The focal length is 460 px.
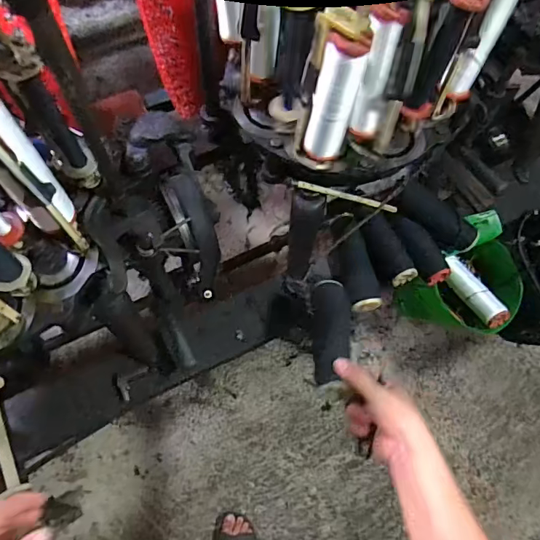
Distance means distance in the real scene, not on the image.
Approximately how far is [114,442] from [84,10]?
1585 millimetres

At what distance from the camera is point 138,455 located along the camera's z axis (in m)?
1.22

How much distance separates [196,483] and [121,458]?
0.21 meters

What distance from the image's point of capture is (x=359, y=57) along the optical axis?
41.7 cm

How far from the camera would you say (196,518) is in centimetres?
116.5

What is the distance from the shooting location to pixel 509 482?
48.22 inches

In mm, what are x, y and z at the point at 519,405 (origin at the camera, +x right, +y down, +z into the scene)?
(693, 376, 1277)

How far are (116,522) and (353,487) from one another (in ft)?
1.99

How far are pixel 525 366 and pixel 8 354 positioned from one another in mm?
1307

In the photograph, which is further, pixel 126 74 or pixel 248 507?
pixel 126 74

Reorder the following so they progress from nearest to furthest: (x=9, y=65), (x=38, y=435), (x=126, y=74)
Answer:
1. (x=9, y=65)
2. (x=38, y=435)
3. (x=126, y=74)

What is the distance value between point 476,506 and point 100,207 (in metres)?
1.22

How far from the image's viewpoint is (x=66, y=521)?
1.14m

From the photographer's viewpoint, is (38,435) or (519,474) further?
(519,474)

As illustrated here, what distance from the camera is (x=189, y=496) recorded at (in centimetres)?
118.5

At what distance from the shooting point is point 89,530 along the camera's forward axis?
114.1 cm

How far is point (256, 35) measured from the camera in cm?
51.0

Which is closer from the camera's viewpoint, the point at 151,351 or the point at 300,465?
the point at 151,351

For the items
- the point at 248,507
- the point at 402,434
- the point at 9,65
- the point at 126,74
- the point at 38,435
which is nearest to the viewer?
the point at 9,65

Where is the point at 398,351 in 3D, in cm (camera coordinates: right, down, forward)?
(37.4, 23.9, 134.3)

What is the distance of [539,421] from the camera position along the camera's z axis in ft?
4.15

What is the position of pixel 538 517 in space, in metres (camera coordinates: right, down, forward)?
(0.696, 0.643, 1.195)

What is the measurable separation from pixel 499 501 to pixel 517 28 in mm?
1126
